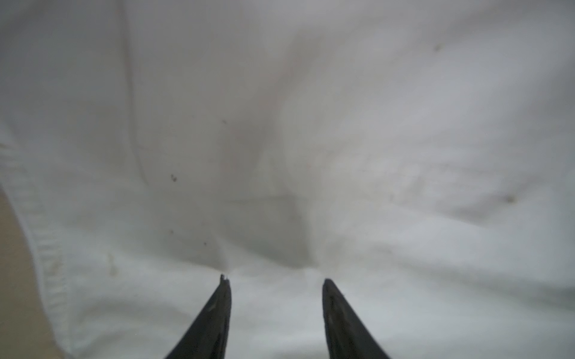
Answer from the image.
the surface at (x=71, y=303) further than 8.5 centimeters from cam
yes
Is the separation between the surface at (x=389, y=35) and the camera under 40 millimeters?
no
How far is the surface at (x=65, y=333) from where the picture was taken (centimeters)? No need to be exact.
12 centimeters
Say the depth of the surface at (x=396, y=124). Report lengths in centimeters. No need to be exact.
9 centimeters
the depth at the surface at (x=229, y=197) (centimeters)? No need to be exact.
10 centimeters
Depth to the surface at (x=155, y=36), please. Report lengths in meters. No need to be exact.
0.08 meters
